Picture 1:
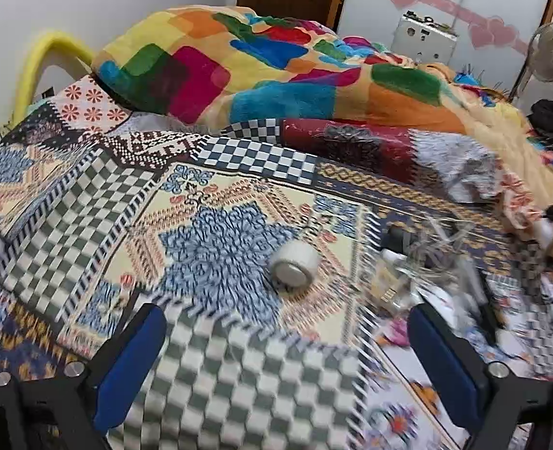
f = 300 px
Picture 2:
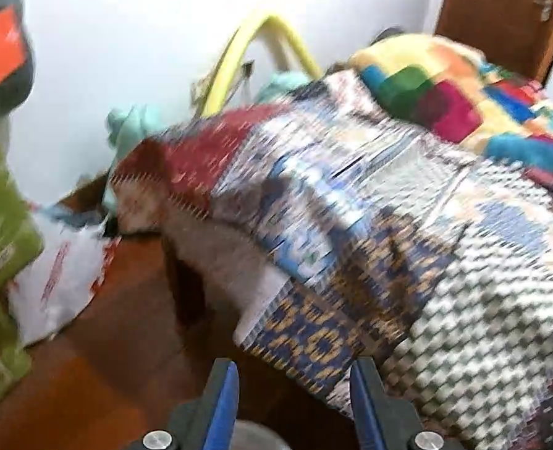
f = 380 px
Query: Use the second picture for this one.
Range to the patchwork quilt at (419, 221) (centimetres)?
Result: 46.2 centimetres
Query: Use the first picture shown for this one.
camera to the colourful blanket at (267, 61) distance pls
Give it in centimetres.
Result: 54.1 centimetres
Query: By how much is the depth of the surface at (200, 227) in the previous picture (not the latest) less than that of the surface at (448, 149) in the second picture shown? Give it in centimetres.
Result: 36.7 centimetres
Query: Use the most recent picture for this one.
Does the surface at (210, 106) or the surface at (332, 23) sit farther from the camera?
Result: the surface at (332, 23)
